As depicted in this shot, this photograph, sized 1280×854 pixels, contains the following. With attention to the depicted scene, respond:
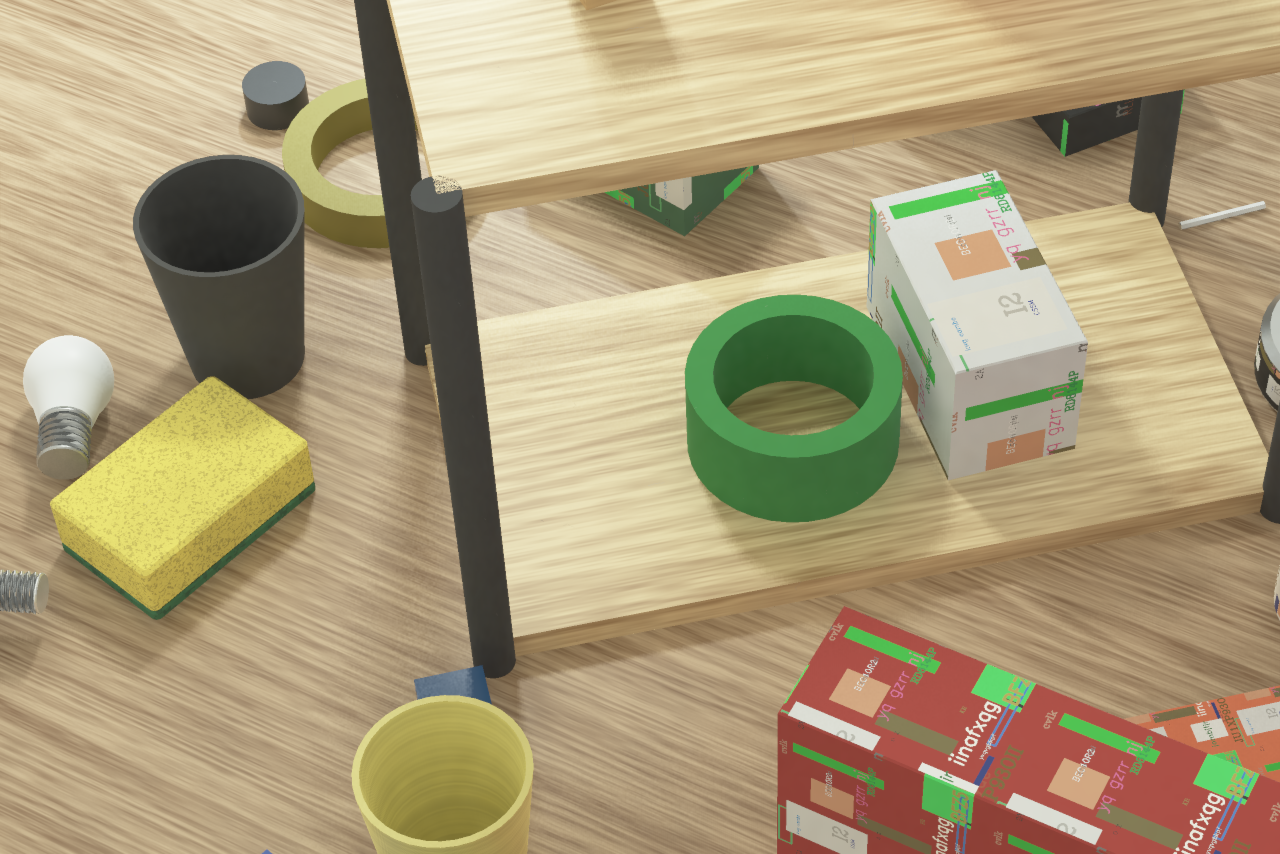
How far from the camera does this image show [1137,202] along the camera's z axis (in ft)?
4.909

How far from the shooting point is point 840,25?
116.9 cm

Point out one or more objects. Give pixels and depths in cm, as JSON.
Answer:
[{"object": "cap", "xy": [274, 94], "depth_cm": 157.3}, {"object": "box", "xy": [975, 324], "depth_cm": 134.7}]

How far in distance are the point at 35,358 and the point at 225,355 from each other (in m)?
0.093

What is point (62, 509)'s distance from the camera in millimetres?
1367

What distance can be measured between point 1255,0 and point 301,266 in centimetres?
48.9

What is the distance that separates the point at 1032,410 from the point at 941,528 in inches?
2.76

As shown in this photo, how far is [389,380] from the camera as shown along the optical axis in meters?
1.461

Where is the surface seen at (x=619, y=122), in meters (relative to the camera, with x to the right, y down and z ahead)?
(-0.008, -0.119, 1.136)

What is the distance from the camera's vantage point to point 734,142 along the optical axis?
1.128 m

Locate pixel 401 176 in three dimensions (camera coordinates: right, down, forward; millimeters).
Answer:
(-112, -118, 1366)

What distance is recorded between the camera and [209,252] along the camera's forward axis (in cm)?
145.7

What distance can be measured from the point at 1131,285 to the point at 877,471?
18.9 cm

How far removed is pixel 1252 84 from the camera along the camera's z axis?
158.0 centimetres

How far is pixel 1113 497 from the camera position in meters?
1.377

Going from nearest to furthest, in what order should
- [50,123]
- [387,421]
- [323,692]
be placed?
[323,692]
[387,421]
[50,123]

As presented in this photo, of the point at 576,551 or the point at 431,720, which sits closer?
the point at 431,720

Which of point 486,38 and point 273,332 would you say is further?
point 273,332
